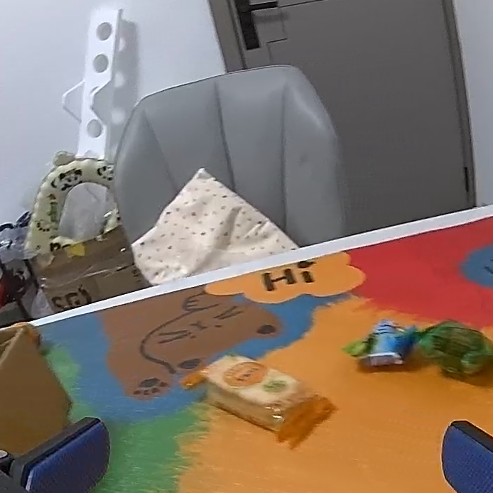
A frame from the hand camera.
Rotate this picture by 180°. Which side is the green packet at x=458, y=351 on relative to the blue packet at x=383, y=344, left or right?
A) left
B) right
A) left
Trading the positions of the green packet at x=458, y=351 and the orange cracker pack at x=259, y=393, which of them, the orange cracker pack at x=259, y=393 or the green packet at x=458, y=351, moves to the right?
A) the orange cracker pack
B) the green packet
A) the orange cracker pack
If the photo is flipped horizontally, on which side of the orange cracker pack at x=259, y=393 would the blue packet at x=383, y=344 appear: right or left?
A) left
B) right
A) left
